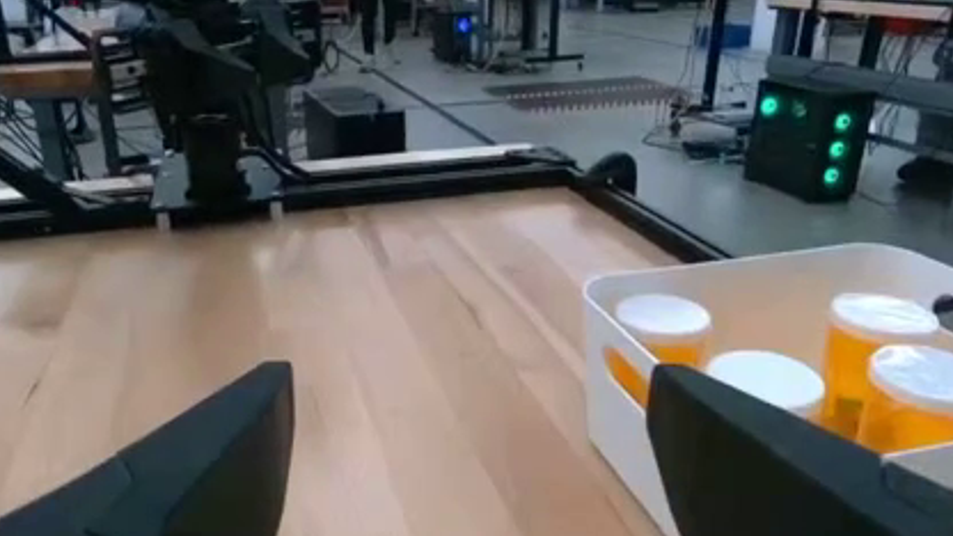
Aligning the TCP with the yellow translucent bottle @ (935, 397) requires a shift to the right.
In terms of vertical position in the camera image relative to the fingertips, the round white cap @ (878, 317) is further up.
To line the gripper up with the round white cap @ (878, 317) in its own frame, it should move 215 millimeters right and 82 millimeters down.
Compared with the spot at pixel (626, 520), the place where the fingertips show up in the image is higher.
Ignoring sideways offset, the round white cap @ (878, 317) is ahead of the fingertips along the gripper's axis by 221 millimeters.
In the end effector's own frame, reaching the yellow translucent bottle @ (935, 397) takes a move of 205 millimeters right, 92 millimeters down and 162 millimeters forward.
